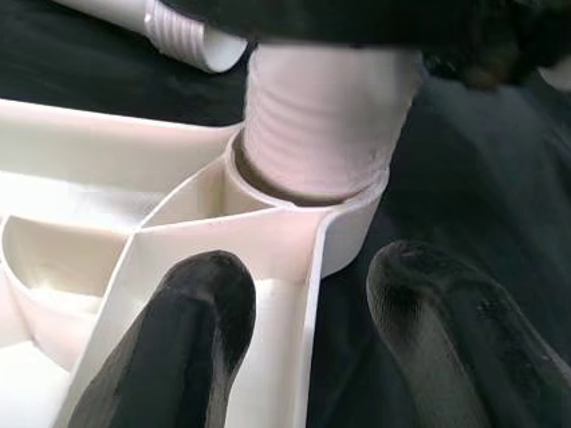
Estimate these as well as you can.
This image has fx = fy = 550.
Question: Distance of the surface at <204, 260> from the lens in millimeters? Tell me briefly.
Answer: I'd estimate 94 mm.

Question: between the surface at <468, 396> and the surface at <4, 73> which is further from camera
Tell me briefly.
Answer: The surface at <4, 73> is the farther one.

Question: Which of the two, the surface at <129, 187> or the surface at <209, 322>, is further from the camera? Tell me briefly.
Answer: The more distant is the surface at <129, 187>.

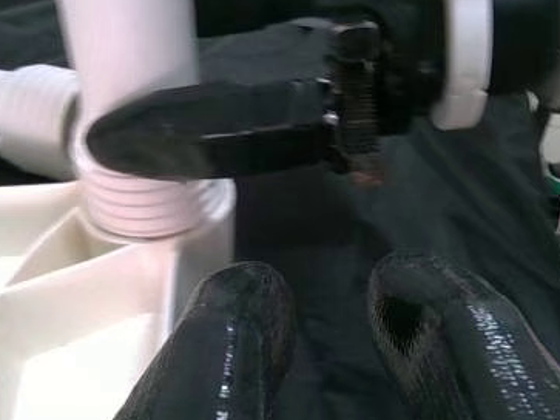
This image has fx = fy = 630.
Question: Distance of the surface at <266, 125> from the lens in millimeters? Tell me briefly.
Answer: I'd estimate 149 mm.

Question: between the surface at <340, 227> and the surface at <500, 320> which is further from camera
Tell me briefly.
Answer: The surface at <340, 227> is the farther one.

